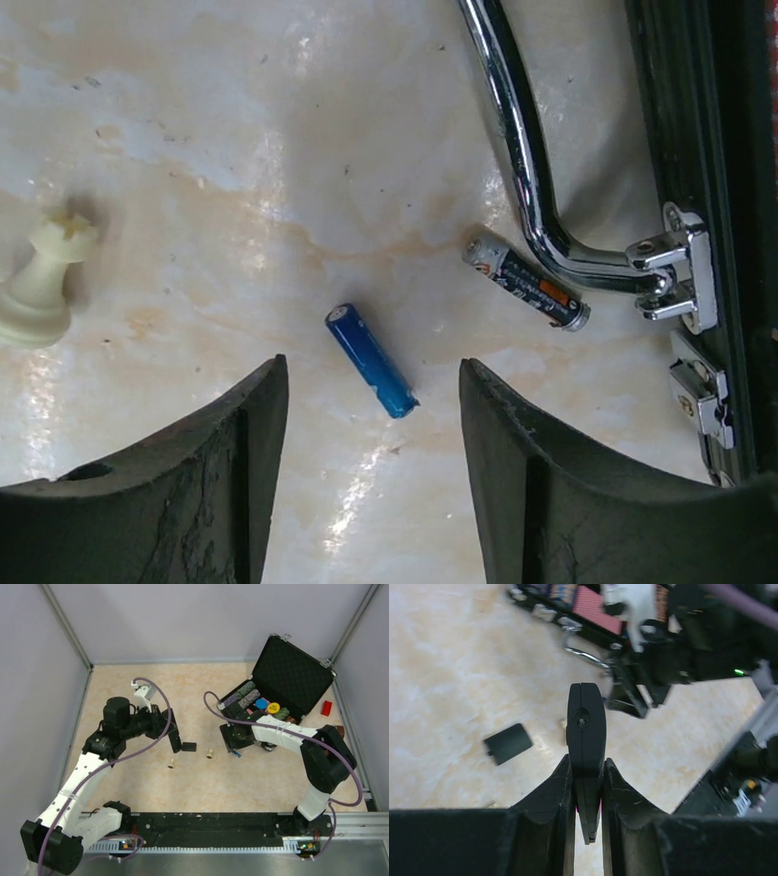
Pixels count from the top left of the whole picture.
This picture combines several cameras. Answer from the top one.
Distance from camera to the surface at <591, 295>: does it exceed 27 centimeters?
no

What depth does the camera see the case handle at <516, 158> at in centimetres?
Depth: 13.5 centimeters.

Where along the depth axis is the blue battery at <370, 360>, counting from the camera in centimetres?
It's 16.5 centimeters away.

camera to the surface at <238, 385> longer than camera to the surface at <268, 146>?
no

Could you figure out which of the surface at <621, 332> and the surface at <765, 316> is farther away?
It would be the surface at <621, 332>.

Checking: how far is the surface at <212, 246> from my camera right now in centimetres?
Around 15.6 centimeters.

